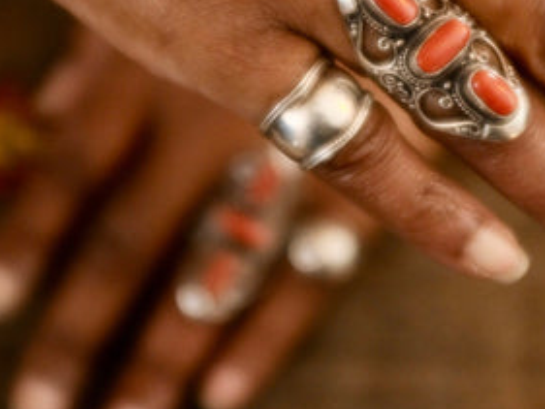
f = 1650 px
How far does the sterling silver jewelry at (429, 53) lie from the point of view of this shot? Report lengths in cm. 29.4 cm
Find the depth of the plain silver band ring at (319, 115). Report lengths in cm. 29.7 cm
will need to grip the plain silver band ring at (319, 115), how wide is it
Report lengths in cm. 1.9 cm
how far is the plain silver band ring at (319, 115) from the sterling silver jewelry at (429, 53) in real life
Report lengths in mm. 23 mm
